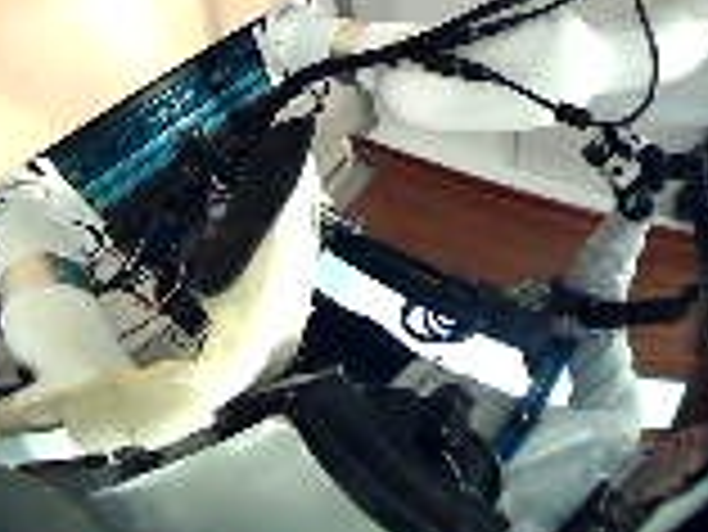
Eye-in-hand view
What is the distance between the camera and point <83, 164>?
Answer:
I'd say 13.6 in.
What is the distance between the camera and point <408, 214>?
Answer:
I'd say 66.7 in.
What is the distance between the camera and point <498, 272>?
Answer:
I'd say 58.8 in.
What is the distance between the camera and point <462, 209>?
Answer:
I'd say 64.2 in.
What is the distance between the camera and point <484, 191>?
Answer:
I'd say 63.1 in.
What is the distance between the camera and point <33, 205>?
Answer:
I'd say 12.0 in.
